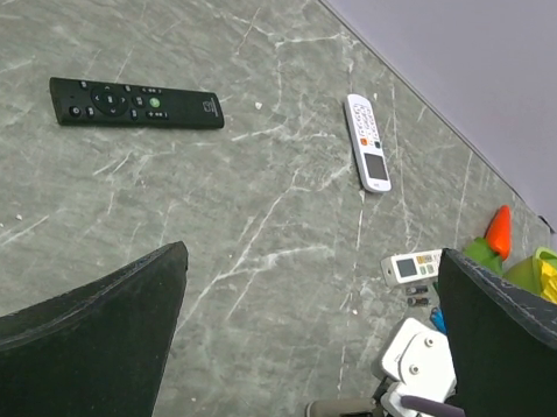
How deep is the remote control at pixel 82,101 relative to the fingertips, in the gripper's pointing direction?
The remote control at pixel 82,101: 208 mm.
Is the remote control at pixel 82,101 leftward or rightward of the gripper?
Hmm, left.
